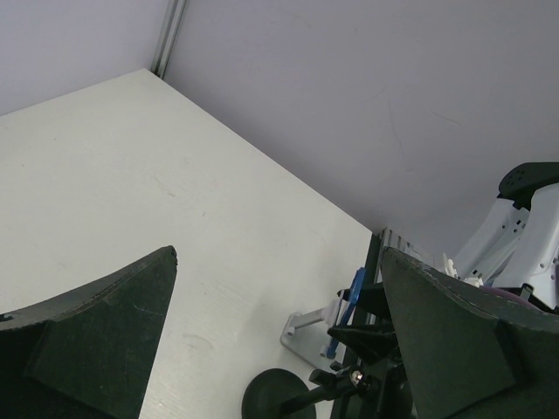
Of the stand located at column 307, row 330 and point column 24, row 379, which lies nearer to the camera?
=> Of the two, the stand located at column 307, row 330 and point column 24, row 379, the one nearest the camera is point column 24, row 379.
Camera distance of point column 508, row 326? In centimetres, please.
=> Point column 508, row 326 is at a depth of 6.6 cm.
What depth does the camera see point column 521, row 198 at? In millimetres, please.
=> From the lens, point column 521, row 198 is about 530 mm away.
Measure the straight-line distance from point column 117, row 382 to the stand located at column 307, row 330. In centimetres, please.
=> The distance of point column 117, row 382 from the stand located at column 307, row 330 is about 52.0 cm.
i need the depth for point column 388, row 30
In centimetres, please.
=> Point column 388, row 30 appears at a camera distance of 67.2 cm.
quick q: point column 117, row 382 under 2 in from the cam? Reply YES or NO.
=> NO
